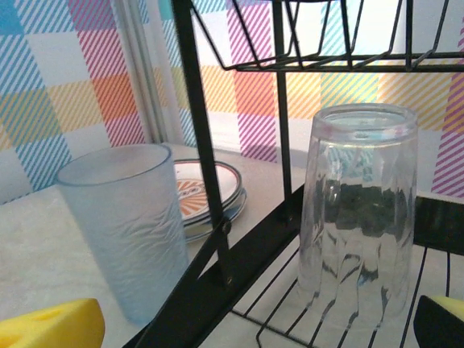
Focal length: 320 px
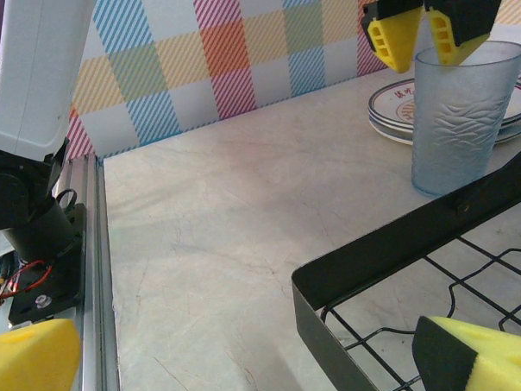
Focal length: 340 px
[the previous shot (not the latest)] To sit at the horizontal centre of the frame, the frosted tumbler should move right.
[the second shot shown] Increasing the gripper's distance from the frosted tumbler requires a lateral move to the left.
